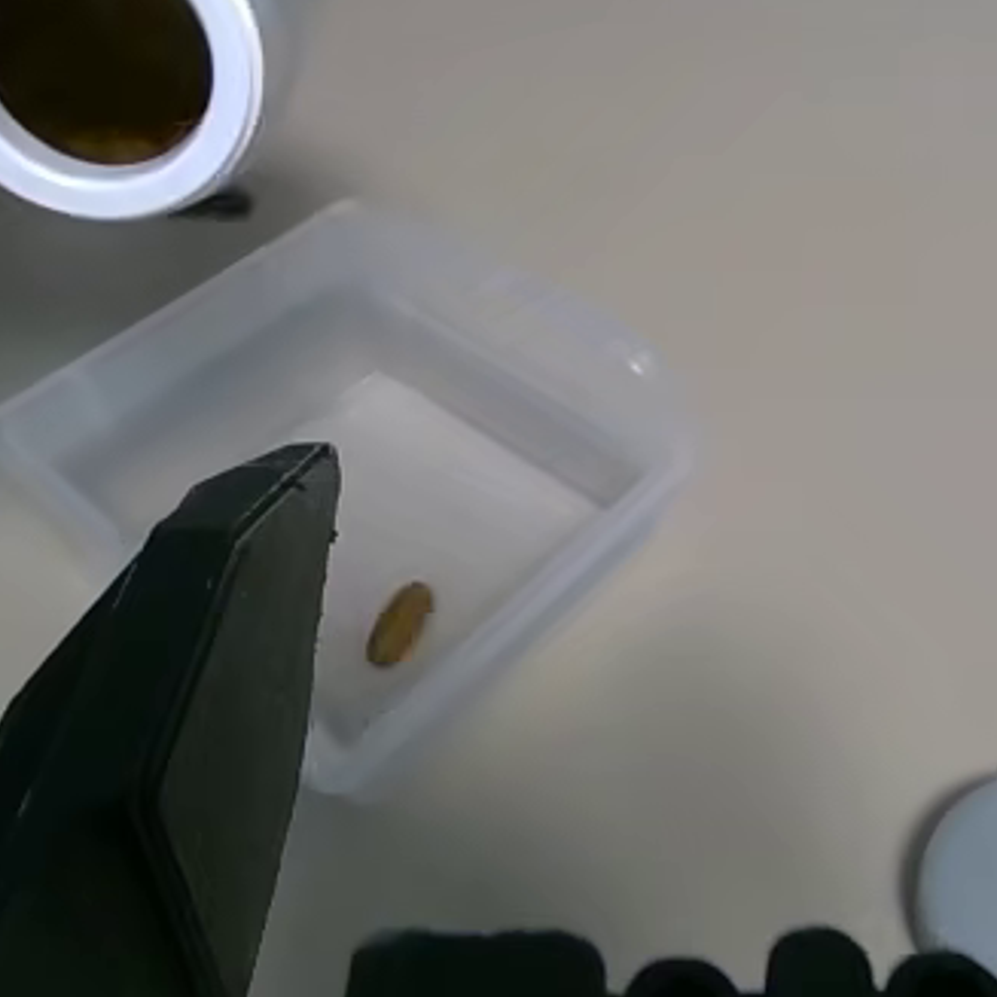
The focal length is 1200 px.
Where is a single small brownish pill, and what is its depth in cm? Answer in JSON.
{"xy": [403, 617], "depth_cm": 24.3}
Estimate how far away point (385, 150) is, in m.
0.374
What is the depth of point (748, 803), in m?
0.213
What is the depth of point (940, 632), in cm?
23.8
